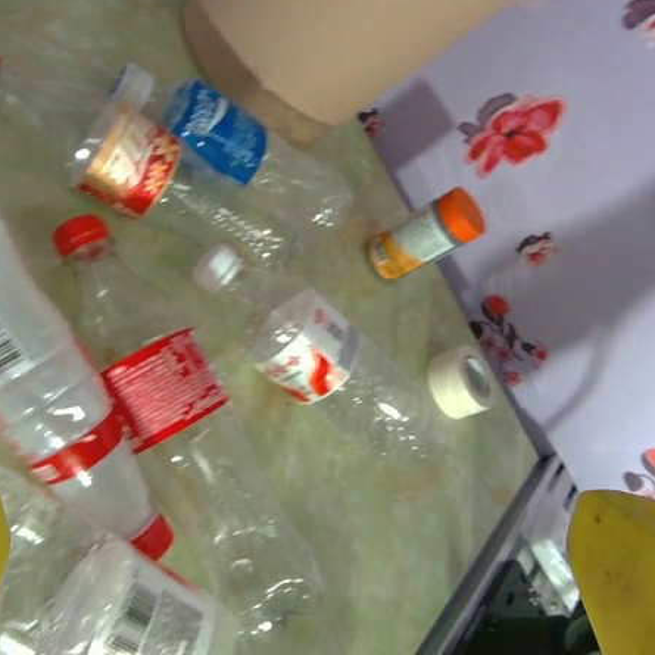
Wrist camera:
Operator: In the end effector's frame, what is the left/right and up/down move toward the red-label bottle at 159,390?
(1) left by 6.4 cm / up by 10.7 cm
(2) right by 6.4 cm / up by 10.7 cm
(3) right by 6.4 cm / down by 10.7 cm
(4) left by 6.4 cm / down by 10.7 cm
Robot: (4)
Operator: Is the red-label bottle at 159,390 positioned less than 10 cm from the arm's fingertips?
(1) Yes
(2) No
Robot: (2)
